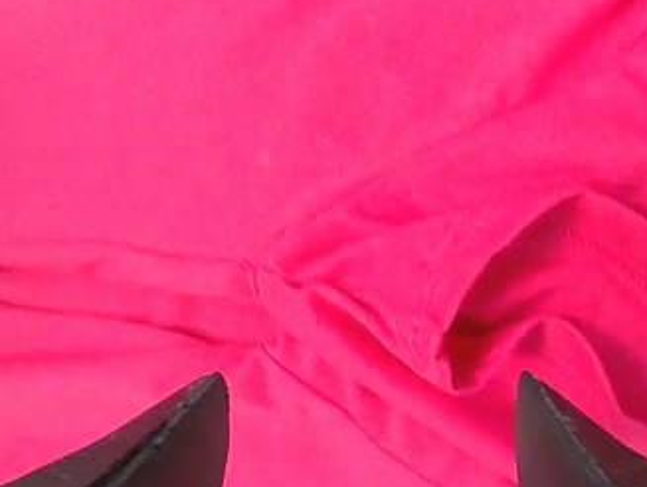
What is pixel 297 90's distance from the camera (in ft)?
0.823

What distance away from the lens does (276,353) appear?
10.34 inches

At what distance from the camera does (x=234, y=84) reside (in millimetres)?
261

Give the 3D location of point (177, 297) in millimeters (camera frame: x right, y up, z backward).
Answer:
(-51, -20, -281)

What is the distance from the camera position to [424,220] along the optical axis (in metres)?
0.230

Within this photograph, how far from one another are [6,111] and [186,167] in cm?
8.2

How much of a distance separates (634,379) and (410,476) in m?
0.081

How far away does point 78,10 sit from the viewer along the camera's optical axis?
0.943 ft

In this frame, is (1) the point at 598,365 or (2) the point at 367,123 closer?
(1) the point at 598,365

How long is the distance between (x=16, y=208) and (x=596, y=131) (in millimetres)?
215

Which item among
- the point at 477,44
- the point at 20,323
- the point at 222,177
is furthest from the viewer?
the point at 20,323

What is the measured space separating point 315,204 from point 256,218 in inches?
0.89

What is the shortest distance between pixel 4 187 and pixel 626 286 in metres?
0.230

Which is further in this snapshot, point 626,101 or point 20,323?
point 20,323

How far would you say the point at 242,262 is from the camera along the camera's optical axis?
265mm

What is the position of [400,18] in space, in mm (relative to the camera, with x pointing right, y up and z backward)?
(23, 66, -235)

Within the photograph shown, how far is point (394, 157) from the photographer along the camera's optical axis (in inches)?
9.34

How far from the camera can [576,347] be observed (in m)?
0.205

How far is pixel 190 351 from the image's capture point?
277mm

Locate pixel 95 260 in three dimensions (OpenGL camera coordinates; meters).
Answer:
(-0.083, -0.007, -0.293)

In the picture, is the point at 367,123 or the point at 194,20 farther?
the point at 194,20

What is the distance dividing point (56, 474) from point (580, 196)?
0.154 m

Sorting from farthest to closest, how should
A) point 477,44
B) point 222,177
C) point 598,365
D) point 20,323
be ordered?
point 20,323, point 222,177, point 477,44, point 598,365
